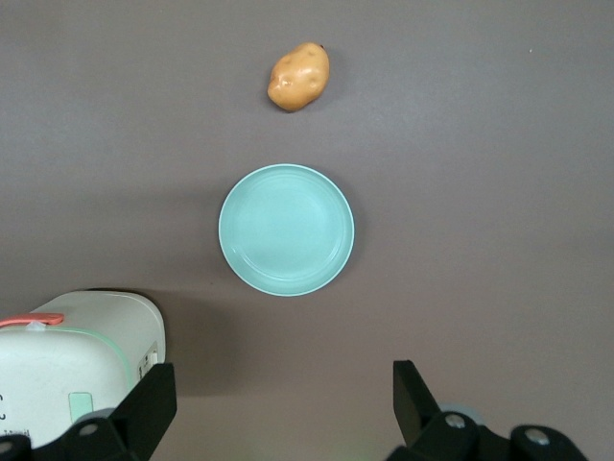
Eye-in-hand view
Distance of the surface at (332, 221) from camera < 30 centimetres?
nope
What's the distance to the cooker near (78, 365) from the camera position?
about 42.2 centimetres
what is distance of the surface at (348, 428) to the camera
about 64.8 centimetres
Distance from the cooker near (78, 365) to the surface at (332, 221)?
about 37.0 centimetres
